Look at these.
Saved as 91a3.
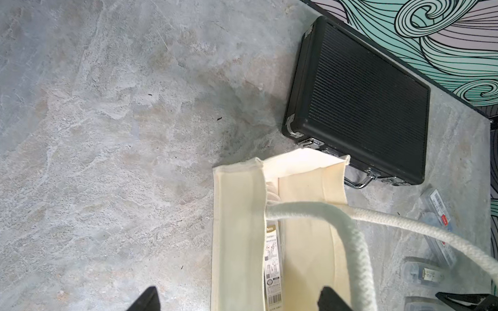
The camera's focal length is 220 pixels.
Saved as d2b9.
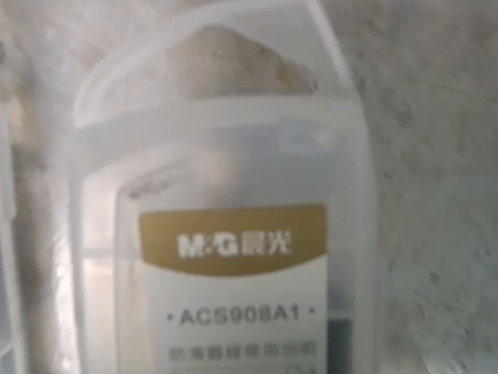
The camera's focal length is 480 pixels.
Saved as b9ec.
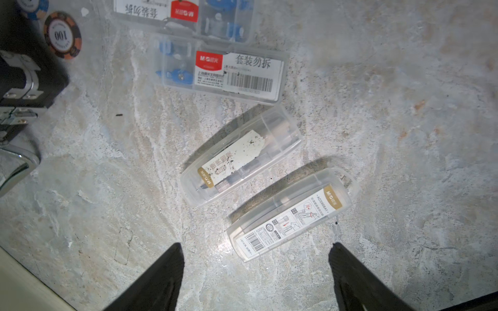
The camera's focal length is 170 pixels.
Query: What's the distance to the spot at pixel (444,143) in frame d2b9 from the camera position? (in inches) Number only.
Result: 3.9
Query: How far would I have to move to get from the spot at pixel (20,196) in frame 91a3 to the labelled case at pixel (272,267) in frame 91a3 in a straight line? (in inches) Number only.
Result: 13.5
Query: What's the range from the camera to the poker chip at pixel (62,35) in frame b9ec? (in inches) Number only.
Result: 7.0
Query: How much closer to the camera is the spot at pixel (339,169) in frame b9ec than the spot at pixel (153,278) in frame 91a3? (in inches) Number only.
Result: 5.2
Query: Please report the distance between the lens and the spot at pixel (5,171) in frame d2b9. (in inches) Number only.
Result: 3.7
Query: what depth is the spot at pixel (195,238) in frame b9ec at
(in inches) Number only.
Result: 8.4
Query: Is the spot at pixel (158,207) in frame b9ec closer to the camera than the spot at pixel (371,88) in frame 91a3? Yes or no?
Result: Yes
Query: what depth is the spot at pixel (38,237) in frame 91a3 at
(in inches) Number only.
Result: 10.4
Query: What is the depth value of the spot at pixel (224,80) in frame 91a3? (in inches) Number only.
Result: 15.7
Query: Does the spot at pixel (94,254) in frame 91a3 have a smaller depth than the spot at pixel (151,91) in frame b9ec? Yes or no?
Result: No
